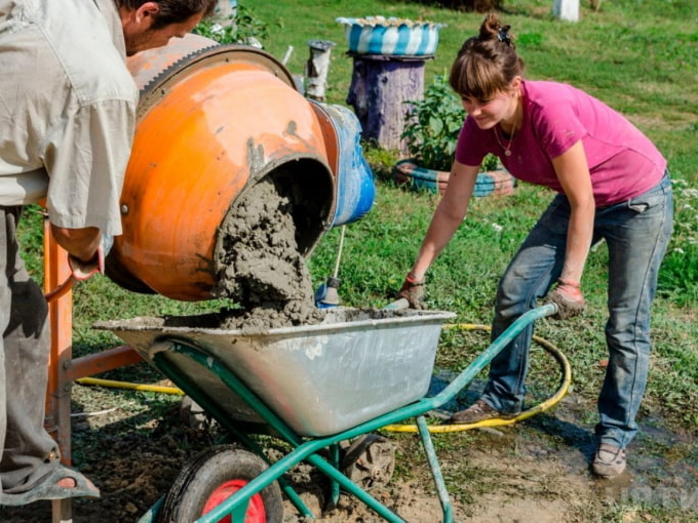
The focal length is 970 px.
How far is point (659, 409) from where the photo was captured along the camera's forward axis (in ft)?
13.7

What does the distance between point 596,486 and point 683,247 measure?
264 cm

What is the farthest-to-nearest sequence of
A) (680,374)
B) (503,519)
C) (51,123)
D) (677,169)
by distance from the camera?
1. (677,169)
2. (680,374)
3. (503,519)
4. (51,123)

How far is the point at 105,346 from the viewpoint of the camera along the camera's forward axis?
4408 mm

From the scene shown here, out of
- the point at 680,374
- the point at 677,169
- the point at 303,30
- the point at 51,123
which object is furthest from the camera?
the point at 303,30

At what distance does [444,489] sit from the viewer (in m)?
2.98

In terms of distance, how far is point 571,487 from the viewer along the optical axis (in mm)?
3562

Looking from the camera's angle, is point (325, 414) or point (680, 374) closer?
point (325, 414)

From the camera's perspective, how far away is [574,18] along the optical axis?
1544 cm

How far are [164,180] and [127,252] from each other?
0.86 ft

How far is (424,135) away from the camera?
715 centimetres

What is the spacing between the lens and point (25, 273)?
2649mm

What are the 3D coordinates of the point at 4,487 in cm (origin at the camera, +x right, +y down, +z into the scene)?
(-97, 64, 272)

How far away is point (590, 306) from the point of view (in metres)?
5.04

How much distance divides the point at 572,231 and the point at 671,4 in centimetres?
1491

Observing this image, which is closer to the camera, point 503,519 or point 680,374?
point 503,519

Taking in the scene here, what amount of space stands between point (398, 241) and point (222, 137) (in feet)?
10.8

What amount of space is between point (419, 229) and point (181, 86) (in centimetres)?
353

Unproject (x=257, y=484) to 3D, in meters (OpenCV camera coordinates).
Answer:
(-0.24, 0.60, 2.57)

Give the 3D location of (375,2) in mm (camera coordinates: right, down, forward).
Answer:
(435, -4308, 16048)

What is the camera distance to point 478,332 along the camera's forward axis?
4755 mm

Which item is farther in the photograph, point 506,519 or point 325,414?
point 506,519

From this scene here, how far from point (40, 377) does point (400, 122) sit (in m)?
5.66
